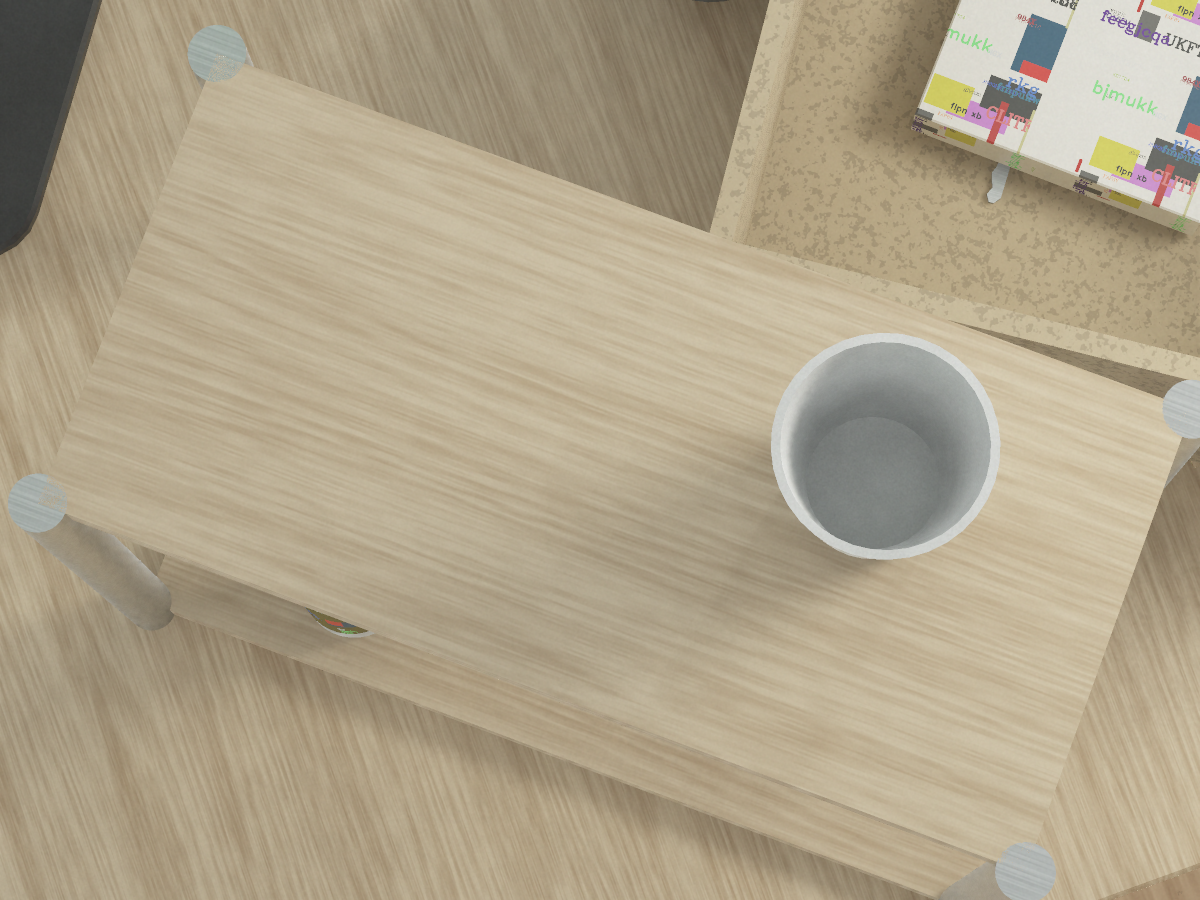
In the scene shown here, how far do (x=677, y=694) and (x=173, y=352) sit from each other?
208 millimetres

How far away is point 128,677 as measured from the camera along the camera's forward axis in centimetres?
169.9

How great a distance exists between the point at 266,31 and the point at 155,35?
0.047m

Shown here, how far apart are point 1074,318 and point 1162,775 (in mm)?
193

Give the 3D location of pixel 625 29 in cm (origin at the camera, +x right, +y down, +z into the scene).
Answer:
(1.1, -17.8, 173.7)

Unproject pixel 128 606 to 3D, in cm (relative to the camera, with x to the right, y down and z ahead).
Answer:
(-18.5, 6.2, 161.5)

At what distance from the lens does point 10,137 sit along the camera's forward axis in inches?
67.86

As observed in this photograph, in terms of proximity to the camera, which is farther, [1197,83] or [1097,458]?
[1197,83]

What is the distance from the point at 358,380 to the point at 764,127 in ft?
0.846

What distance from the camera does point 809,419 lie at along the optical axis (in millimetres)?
1352

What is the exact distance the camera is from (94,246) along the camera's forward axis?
1.726 meters

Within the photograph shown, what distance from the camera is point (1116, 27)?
1.698m

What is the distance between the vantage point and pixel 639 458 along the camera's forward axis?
139.3 centimetres

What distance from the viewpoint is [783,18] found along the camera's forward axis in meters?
1.561

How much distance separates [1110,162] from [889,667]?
380 millimetres

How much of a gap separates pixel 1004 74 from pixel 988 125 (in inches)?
0.89

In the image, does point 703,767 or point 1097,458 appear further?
point 703,767

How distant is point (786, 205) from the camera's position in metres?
1.721

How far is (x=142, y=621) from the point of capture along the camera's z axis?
5.472ft

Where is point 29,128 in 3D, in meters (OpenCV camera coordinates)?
(-0.239, -0.135, 1.724)
